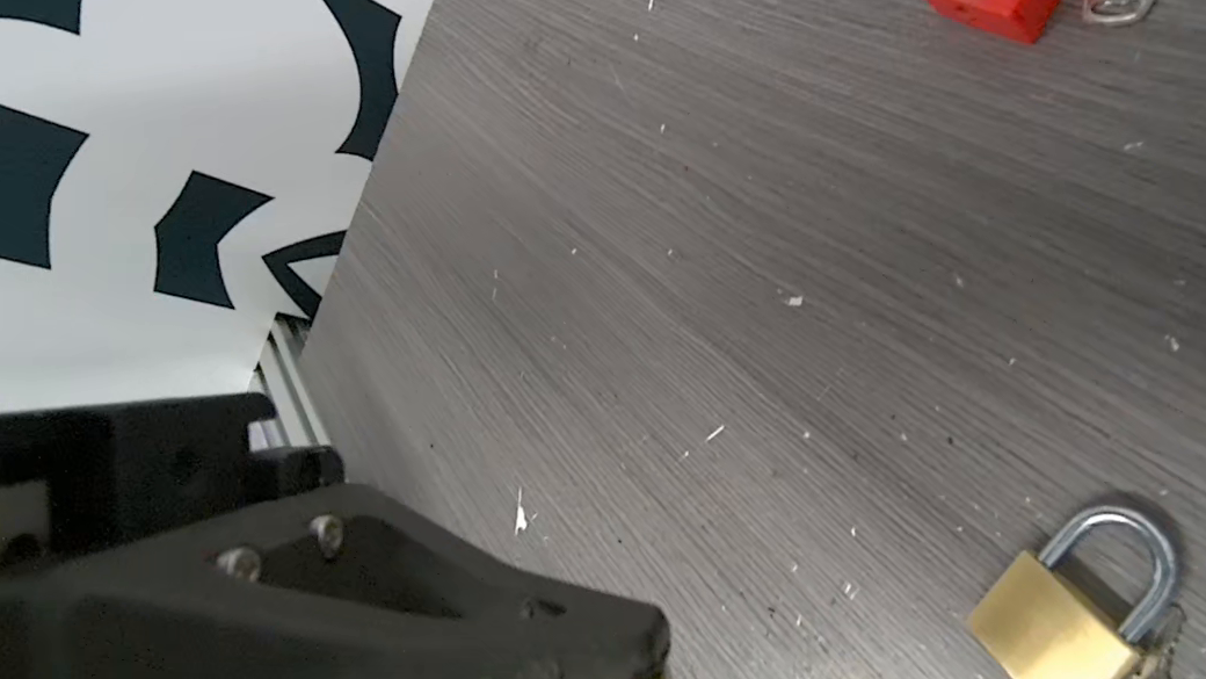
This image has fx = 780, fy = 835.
<question>Would turning the camera left swing it toward or away from the brass padlock?</question>
<answer>away from</answer>
<question>To put the brass padlock at the image centre by turning the camera, should the camera turn right or left?</question>
<answer>right</answer>
